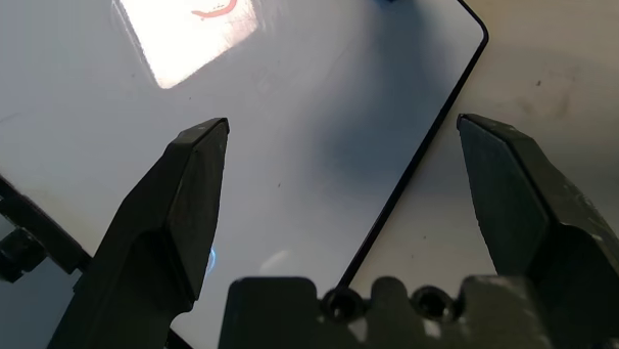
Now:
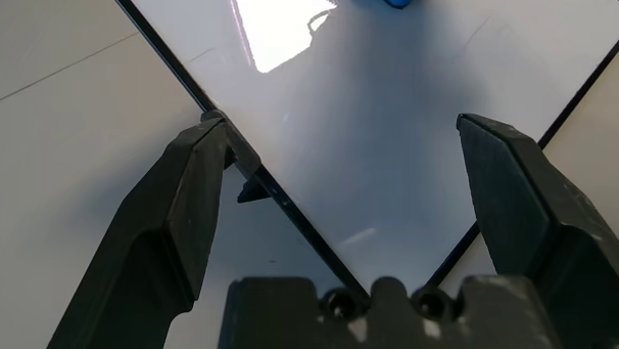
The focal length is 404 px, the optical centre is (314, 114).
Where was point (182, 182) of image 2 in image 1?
on the gripper
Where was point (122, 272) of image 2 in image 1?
on the gripper
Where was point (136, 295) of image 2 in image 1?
on the gripper
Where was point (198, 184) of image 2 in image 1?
on the gripper
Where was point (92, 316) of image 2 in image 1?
on the gripper
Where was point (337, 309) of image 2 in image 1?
on the gripper
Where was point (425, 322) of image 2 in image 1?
on the gripper
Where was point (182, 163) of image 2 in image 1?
on the gripper
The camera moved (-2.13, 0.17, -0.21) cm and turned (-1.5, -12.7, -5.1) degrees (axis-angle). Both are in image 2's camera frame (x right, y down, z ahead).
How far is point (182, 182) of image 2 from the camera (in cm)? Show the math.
Same point in image 1: it moves with the camera, so can't triangulate
Depth by eye ≈ 8.8 cm
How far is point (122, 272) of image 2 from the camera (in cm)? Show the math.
Same point in image 1: it moves with the camera, so can't triangulate
Depth by eye ≈ 6.9 cm
